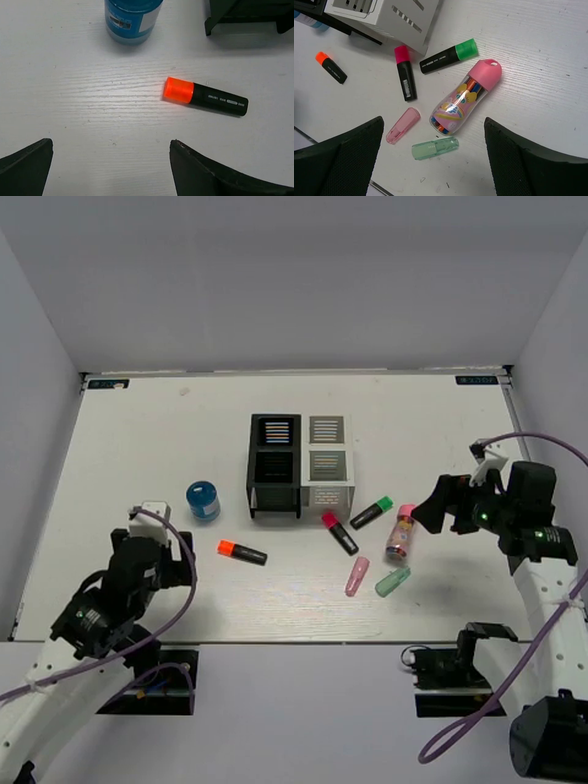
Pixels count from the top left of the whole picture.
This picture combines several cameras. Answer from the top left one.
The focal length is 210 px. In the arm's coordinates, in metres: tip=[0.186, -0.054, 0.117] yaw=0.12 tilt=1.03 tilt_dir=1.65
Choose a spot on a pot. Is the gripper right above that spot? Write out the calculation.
Pot: pixel (132, 13)
Going straight down, the gripper lands at: (108, 147)
Gap right in the image ≈ 0.022 m
Gap up in the image ≈ 0.130 m
Image right, in the arm's axes = (cos(yaw), sin(yaw)) = (cos(0.12), sin(0.12)) = (0.993, 0.120)
Image up, in the arm's axes = (-sin(yaw), cos(yaw)) = (-0.120, 0.993)
Move = gap right × image right + gap up × image up = 0.022 × (0.993, 0.120) + 0.130 × (-0.120, 0.993) = (0.006, 0.132) m
New position = tip + move = (0.186, -0.054) + (0.006, 0.132) = (0.192, 0.078) m
Distance to move = √(0.006² + 0.132²) = 0.132 m
Lined up (within 0.02 m)? 0.132 ≥ 0.02, so no
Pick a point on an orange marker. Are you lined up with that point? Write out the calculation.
Orange marker: pixel (206, 96)
Going straight down, the gripper lands at: (108, 147)
Gap right in the image ≈ 0.117 m
Gap up in the image ≈ 0.059 m
Image right, in the arm's axes = (cos(yaw), sin(yaw)) = (cos(0.12), sin(0.12)) = (0.993, 0.120)
Image up, in the arm's axes = (-sin(yaw), cos(yaw)) = (-0.120, 0.993)
Move = gap right × image right + gap up × image up = 0.117 × (0.993, 0.120) + 0.059 × (-0.120, 0.993) = (0.109, 0.073) m
New position = tip + move = (0.186, -0.054) + (0.109, 0.073) = (0.295, 0.019) m
Distance to move = √(0.109² + 0.073²) = 0.131 m
Lined up (within 0.02 m)? 0.131 ≥ 0.02, so no
